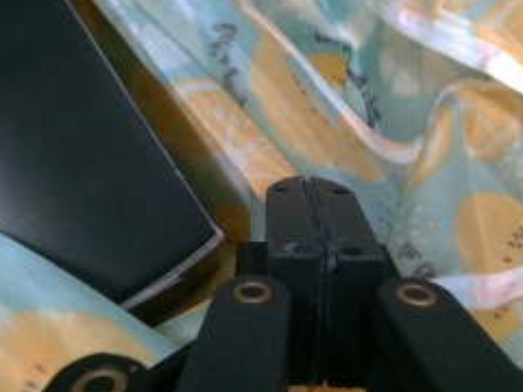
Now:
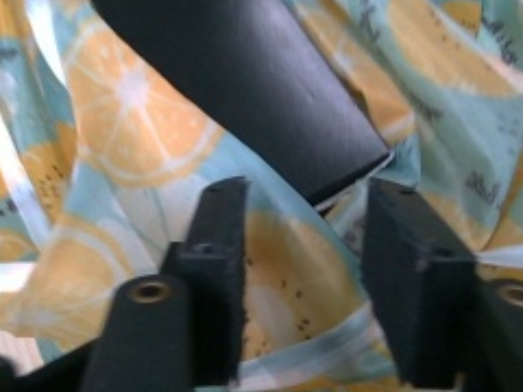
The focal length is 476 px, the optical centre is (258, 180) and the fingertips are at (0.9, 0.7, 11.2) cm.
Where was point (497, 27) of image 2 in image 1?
[363, 80]
